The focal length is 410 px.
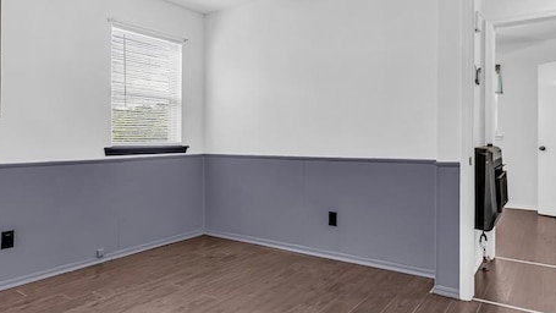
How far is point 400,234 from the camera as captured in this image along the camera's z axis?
11.2 ft

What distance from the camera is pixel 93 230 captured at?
3627 millimetres

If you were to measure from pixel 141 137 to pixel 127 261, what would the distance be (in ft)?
3.90

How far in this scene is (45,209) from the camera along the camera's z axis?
3.29 metres

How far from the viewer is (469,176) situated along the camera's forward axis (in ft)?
9.22

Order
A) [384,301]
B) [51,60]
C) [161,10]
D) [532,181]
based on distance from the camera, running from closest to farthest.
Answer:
[384,301] < [51,60] < [161,10] < [532,181]

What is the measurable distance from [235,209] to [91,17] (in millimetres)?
2314

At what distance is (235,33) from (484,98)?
8.41 feet

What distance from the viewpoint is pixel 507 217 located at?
18.6ft

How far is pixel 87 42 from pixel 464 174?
321cm

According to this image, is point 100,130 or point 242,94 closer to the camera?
point 100,130

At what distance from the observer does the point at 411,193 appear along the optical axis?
3358 millimetres

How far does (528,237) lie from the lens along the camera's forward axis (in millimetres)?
4491

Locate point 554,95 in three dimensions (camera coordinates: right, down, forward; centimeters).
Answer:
(375, -82, 554)

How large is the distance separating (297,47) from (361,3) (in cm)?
73

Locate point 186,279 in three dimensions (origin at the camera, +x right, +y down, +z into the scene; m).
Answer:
(-0.72, 0.96, 3.22)

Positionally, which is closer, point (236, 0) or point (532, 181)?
point (236, 0)

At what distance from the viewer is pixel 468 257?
9.08 feet

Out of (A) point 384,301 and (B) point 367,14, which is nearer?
(A) point 384,301

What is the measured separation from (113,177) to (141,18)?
1564 millimetres

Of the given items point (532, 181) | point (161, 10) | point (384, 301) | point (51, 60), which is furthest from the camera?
point (532, 181)

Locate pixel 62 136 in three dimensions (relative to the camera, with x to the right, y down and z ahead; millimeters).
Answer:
(-1782, -168, 3407)

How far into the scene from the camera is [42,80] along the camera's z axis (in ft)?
10.7
